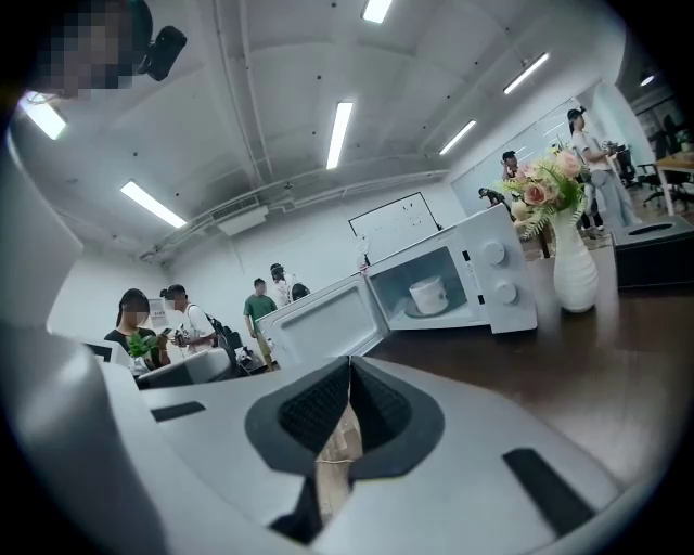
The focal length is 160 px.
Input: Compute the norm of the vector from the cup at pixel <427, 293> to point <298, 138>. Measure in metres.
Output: Going straight from the cup at pixel <427, 293> to point <298, 138> covers 3.400 metres.
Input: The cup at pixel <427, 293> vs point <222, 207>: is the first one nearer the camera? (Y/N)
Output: Y
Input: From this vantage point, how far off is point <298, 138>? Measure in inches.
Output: The distance between the lens and point <298, 138> is 92.9 inches.
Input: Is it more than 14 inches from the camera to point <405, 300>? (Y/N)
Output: Y
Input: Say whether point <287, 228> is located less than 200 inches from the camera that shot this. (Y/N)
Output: Y
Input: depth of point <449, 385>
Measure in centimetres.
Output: The estimated depth of point <449, 385> from the camera is 6.5 centimetres.
